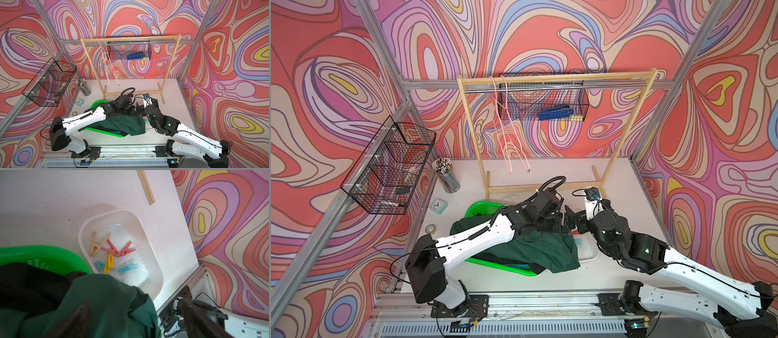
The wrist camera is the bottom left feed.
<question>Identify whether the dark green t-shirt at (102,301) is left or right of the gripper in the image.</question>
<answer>left</answer>
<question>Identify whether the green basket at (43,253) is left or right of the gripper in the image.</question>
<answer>left</answer>
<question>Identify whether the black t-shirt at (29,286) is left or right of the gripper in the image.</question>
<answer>left</answer>
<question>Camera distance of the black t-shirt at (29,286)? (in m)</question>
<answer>0.120 meters</answer>
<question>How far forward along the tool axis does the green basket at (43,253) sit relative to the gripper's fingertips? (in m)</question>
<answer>0.054 meters</answer>
